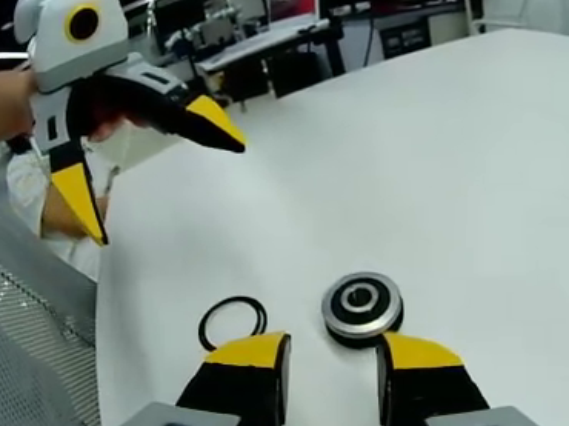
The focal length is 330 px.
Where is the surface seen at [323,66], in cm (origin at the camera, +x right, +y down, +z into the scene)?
(25.5, -101.1, 208.5)

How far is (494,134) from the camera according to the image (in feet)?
0.923

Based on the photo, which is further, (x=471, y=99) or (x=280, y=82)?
(x=280, y=82)

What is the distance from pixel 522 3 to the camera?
136.3 cm

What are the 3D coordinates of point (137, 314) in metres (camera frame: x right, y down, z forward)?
(-0.115, 0.080, 0.226)

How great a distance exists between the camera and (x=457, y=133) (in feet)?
1.001

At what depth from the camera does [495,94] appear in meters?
0.359

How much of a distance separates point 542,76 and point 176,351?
607 millimetres

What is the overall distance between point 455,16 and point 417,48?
0.427 m

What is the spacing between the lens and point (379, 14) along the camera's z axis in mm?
1672

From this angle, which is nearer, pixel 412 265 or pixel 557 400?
pixel 557 400

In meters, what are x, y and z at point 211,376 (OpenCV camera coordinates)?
(-0.023, 0.048, 0.086)

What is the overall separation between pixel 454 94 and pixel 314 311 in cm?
37.5

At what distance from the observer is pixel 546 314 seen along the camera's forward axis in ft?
0.416

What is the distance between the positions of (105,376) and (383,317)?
0.189m

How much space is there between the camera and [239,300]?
212 mm

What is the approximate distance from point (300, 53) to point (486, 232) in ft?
8.068

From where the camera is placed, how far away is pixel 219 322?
20.2 cm

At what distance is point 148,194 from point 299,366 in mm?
318

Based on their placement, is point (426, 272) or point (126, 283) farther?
point (126, 283)

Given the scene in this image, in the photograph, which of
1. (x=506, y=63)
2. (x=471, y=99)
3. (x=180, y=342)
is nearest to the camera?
(x=180, y=342)

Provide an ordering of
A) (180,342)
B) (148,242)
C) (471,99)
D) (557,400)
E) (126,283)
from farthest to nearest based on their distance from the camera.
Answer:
(471,99), (148,242), (126,283), (180,342), (557,400)

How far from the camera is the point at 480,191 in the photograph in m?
0.223
